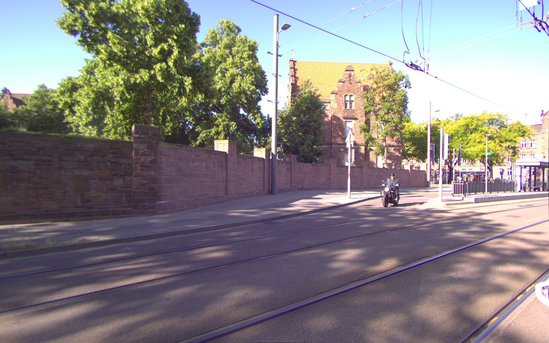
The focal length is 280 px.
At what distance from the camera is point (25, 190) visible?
24.3ft

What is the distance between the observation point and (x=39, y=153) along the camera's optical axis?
7.58 meters

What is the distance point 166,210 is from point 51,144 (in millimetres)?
3563

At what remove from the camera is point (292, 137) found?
85.2 feet

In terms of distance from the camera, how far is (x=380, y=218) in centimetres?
977

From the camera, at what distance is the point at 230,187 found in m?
13.1

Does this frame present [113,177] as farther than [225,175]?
No

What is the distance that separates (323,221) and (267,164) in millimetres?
8631

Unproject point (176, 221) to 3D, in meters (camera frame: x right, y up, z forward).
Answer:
(-2.81, -1.28, 7.90)

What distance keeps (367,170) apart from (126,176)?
23.9 metres

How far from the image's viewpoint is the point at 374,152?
137 feet

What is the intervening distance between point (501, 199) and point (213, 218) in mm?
18663

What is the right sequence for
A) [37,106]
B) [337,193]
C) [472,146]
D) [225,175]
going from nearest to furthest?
1. [225,175]
2. [337,193]
3. [472,146]
4. [37,106]

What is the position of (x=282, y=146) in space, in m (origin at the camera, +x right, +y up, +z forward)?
(0.58, 2.43, 26.08)

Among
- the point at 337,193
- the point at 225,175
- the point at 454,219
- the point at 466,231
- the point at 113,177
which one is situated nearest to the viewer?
the point at 466,231

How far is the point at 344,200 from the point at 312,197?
1.72 m

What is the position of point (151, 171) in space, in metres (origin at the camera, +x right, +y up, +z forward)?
(-4.00, 0.08, 8.99)

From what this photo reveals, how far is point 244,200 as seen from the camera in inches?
500

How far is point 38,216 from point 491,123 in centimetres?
5974

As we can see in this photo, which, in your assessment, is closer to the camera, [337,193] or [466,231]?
[466,231]

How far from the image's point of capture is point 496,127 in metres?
52.1

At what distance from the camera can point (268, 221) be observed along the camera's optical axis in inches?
355
